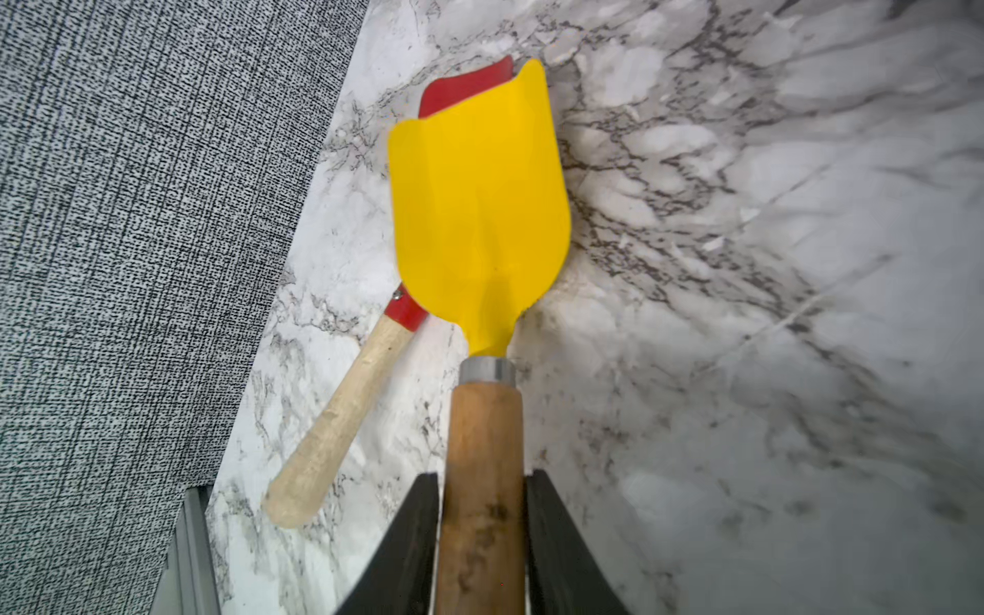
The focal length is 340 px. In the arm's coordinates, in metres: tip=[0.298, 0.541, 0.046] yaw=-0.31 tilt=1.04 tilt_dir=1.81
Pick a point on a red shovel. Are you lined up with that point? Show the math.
Red shovel: pixel (299, 488)
Going straight down, the gripper lands at: (539, 485)
Gap right in the picture ≈ -0.090 m
Gap up in the picture ≈ -0.005 m
Picture right, in the arm's axes = (cos(yaw), sin(yaw)) = (cos(-0.31), sin(-0.31)) = (0.952, -0.305)
Picture up, in the arm's axes = (-sin(yaw), cos(yaw)) = (0.305, 0.952)
Move = gap right * picture right + gap up * picture up = -0.090 * (0.952, -0.305) + (-0.005) * (0.305, 0.952) = (-0.087, 0.023) m
Target = tip + move = (0.298, 0.541) + (-0.087, 0.023) = (0.211, 0.564) m
Distance to move = sqrt((-0.087)^2 + 0.023^2) = 0.090 m
Lined up (within 0.02 m)? 0.090 >= 0.02, so no
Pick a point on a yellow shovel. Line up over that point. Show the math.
Yellow shovel: pixel (476, 178)
Going straight down, the gripper lands at: (539, 485)
Gap right in the picture ≈ 0.004 m
Gap up in the picture ≈ 0.093 m
Picture right, in the arm's axes = (cos(yaw), sin(yaw)) = (cos(-0.31), sin(-0.31)) = (0.952, -0.305)
Picture up, in the arm's axes = (-sin(yaw), cos(yaw)) = (0.305, 0.952)
Move = gap right * picture right + gap up * picture up = 0.004 * (0.952, -0.305) + 0.093 * (0.305, 0.952) = (0.032, 0.087) m
Target = tip + move = (0.298, 0.541) + (0.032, 0.087) = (0.330, 0.628) m
Distance to move = sqrt(0.032^2 + 0.087^2) = 0.093 m
Lined up to begin with (within 0.02 m)? 0.093 >= 0.02, so no
